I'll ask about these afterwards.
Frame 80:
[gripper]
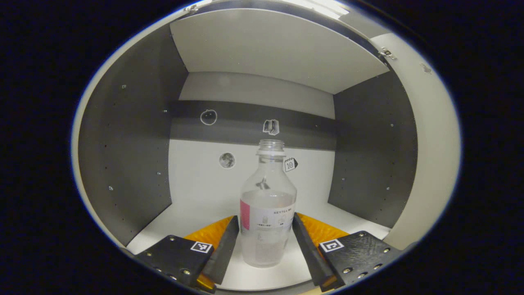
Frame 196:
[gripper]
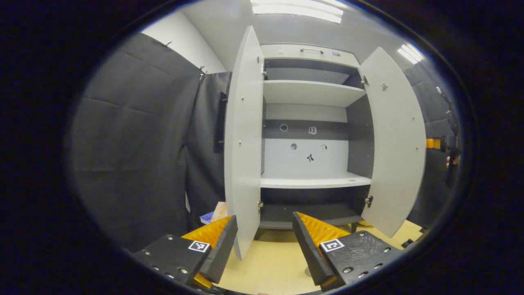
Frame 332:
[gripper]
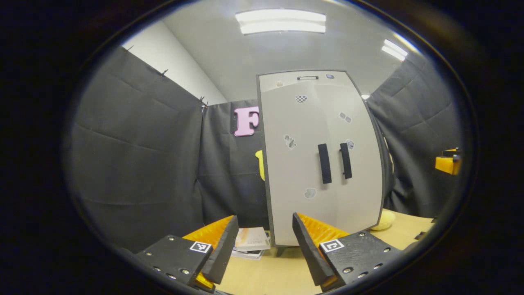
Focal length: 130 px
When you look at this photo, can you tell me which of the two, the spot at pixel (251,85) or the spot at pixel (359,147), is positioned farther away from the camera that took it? the spot at pixel (251,85)
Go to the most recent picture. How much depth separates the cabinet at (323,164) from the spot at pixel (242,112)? 32.2 in
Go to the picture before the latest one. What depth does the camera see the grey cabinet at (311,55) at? 17.5 in
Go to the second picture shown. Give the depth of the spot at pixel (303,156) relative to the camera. 29.2 in
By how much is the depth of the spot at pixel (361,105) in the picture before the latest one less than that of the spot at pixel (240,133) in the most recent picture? 26.9 in
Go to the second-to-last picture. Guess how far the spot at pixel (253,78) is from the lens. 12.1 in
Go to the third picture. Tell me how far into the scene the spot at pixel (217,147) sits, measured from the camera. 43.8 in
